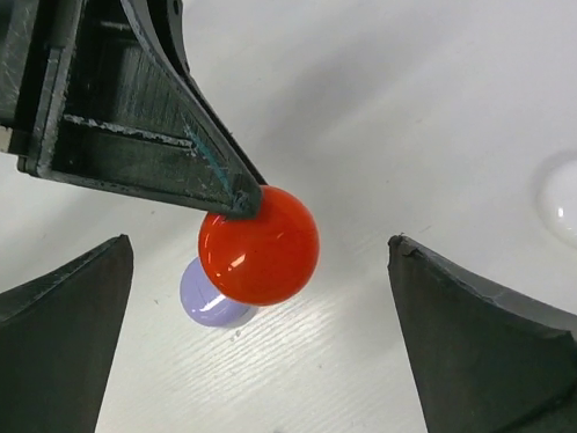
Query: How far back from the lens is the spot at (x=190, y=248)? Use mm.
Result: 322 millimetres
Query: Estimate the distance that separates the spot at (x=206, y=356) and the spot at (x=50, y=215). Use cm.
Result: 19.4 centimetres
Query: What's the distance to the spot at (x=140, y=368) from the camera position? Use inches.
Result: 12.1 inches
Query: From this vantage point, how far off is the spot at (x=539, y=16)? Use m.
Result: 0.291 metres
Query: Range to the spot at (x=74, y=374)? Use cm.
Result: 10.3 centimetres
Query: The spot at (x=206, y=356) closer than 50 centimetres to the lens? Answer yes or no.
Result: yes
